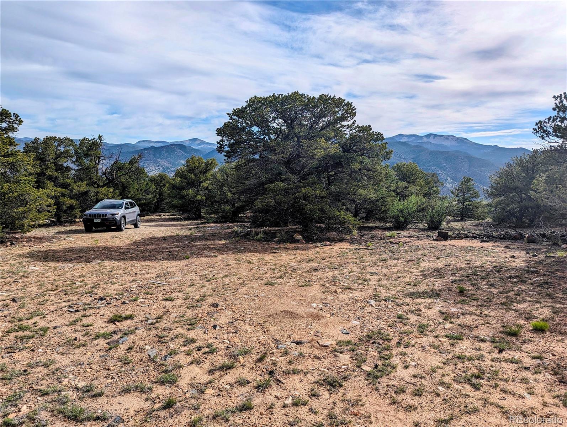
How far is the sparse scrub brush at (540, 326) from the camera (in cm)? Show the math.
Opposite edges: (530, 324), (549, 326)
Real size parallel to the image plane ≈ 23.1 cm
Size in pixels = sqrt((549 - 530)^2 + (326 - 324)^2) = 19 px
Focal length ≈ 390 px
Distance = focal length * real size / size in pixels = 390 * 23.1 / 19 = 474.2 cm
